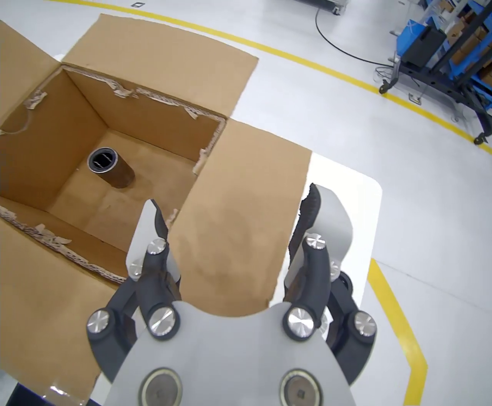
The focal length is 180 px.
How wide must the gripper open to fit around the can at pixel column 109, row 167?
48 millimeters
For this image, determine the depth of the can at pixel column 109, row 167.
303 millimeters
